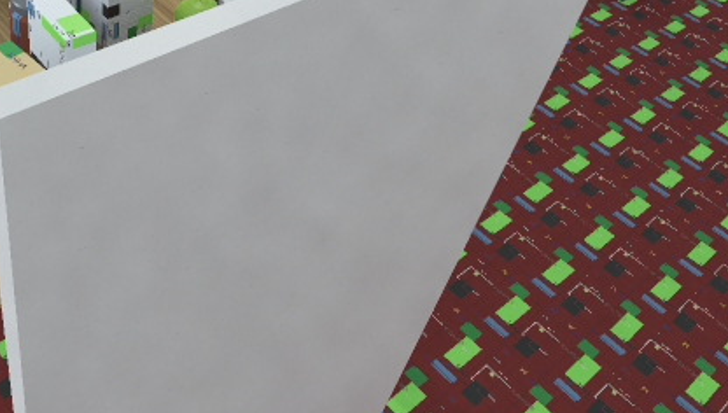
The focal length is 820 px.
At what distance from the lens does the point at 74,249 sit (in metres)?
0.468

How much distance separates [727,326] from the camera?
2.285 meters

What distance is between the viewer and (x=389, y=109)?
0.667 meters

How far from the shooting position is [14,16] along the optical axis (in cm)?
96.7

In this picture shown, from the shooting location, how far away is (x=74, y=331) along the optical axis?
0.530 meters
